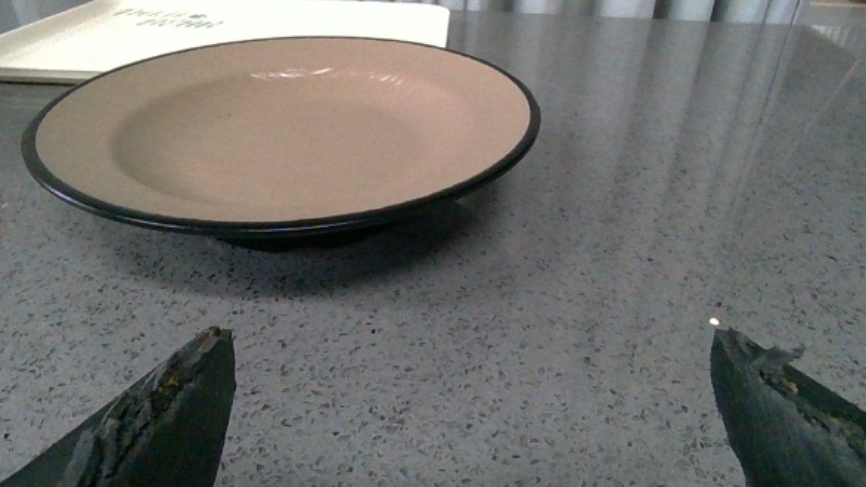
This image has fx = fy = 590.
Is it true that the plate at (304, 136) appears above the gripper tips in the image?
Yes.
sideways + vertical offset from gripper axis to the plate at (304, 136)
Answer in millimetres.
Go 65 mm to the left and 49 mm down.
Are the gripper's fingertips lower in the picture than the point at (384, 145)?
Yes.
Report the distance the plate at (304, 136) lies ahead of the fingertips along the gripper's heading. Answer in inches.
Close to 8.3 in.
